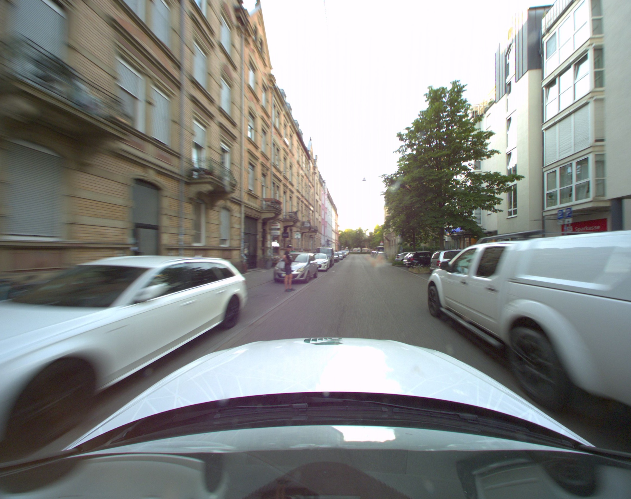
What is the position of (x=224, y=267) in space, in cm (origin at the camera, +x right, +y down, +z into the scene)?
(-196, 39, 484)

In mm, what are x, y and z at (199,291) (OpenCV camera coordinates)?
(-1909, 683, 3745)

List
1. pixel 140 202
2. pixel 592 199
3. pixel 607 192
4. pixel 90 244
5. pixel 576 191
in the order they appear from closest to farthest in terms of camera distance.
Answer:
pixel 90 244 < pixel 140 202 < pixel 607 192 < pixel 592 199 < pixel 576 191

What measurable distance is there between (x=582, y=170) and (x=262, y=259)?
788 inches

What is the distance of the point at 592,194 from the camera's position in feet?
39.7

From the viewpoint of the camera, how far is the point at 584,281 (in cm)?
207

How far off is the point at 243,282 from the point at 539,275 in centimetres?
496

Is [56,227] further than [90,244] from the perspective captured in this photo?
No

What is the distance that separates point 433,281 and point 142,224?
367 inches

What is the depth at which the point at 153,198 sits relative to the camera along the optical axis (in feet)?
28.6

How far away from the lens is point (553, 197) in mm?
14765

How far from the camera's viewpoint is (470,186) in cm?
1558

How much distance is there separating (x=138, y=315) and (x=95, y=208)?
586 centimetres

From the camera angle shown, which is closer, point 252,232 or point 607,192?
point 607,192

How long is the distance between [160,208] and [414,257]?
17278 mm

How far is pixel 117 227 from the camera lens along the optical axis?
7052mm

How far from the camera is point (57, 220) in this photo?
5.79 metres

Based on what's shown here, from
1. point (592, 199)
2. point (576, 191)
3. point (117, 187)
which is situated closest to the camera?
point (117, 187)

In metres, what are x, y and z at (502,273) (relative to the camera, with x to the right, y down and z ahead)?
(2.44, 0.34, 3.15)

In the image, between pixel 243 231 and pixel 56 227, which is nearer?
pixel 56 227

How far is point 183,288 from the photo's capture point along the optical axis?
342 centimetres

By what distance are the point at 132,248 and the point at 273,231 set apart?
12.5 meters

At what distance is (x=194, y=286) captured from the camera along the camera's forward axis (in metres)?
3.73
